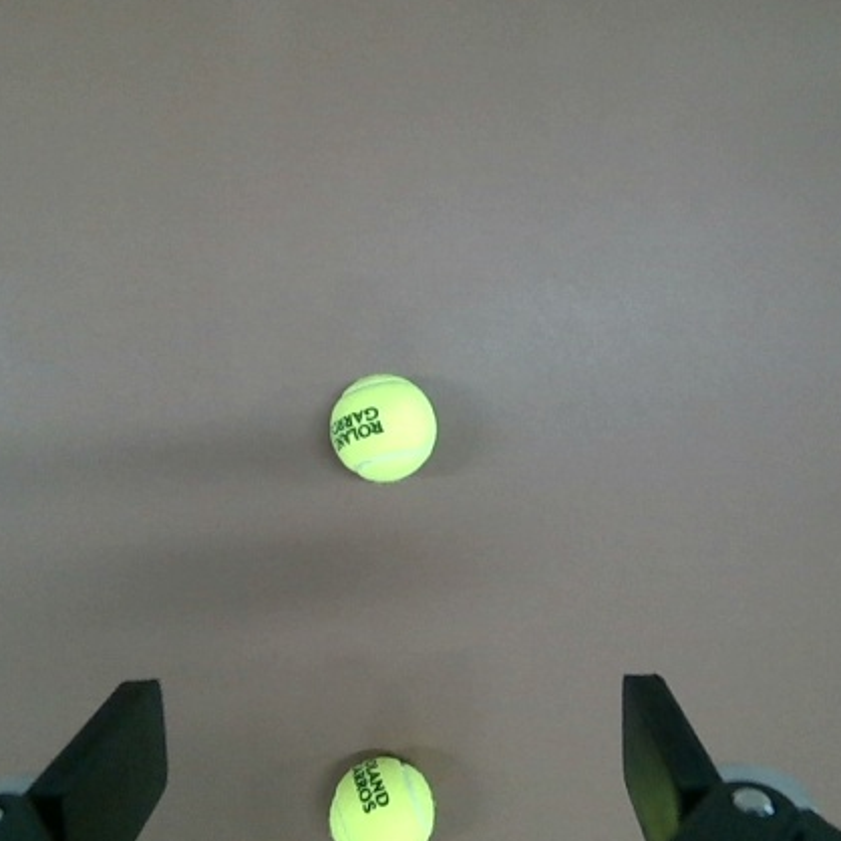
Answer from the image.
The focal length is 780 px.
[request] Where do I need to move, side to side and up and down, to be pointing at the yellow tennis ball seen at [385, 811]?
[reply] Left 2.3 cm and down 22.4 cm.
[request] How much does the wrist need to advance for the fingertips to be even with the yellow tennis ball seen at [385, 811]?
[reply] Approximately 28.9 cm.
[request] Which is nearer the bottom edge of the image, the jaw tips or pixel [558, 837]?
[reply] Pixel [558, 837].
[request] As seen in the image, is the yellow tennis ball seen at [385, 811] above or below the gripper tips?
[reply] Below.
